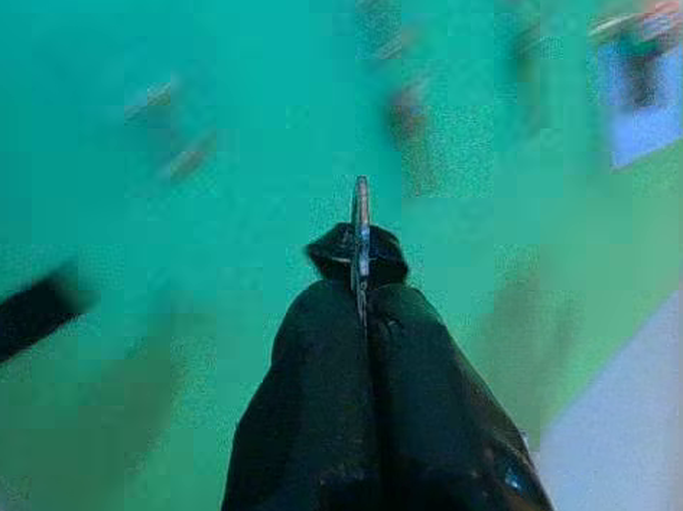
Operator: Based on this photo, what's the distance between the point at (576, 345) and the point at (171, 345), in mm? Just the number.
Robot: 291
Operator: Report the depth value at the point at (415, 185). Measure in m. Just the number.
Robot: 0.236
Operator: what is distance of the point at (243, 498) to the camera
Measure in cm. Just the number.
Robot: 6.0
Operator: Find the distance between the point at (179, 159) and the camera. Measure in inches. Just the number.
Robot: 6.6
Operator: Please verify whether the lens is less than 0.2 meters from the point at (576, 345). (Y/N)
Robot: N.
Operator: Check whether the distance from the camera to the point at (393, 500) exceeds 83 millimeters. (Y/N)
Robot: N.
